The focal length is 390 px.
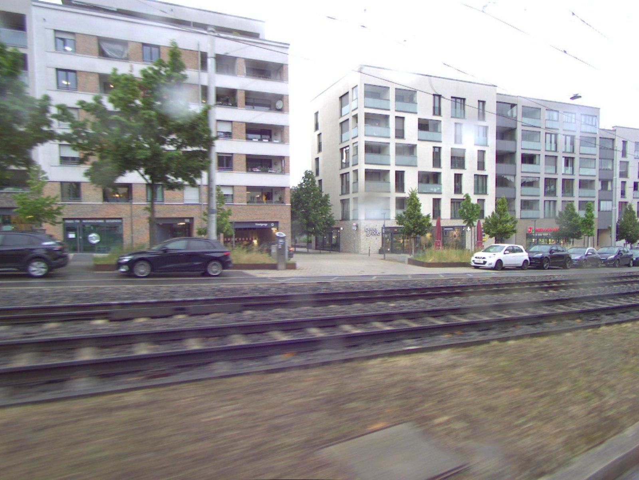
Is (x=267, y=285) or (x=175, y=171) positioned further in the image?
(x=175, y=171)

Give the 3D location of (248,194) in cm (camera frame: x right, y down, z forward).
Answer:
(-727, -449, 3981)

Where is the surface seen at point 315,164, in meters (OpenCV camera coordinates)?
(-0.57, -9.69, 52.95)

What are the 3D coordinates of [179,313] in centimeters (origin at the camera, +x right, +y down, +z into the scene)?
(-257, 128, 704)

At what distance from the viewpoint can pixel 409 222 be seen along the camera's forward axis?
35.8 m

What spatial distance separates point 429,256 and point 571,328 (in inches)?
786

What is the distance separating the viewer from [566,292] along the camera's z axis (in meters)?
12.1

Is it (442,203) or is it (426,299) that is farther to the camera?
(442,203)

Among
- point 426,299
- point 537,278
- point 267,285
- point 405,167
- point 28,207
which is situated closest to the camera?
point 426,299

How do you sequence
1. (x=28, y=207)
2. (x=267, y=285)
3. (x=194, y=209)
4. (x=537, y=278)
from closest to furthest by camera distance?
(x=267, y=285) → (x=537, y=278) → (x=28, y=207) → (x=194, y=209)

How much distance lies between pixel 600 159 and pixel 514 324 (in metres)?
68.3

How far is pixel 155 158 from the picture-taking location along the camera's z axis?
1526 centimetres

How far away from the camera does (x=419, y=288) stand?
12.3m

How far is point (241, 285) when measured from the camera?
11.6 m

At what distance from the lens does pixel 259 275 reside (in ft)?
51.8

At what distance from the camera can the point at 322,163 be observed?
5003cm

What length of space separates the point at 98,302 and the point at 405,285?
903 cm

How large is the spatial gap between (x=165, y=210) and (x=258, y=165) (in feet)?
32.0

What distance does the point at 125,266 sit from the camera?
1376 cm

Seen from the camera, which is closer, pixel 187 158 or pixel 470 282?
pixel 470 282

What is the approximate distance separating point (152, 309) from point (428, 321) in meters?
4.96

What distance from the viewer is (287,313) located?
7307mm

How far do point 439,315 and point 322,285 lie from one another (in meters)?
4.59
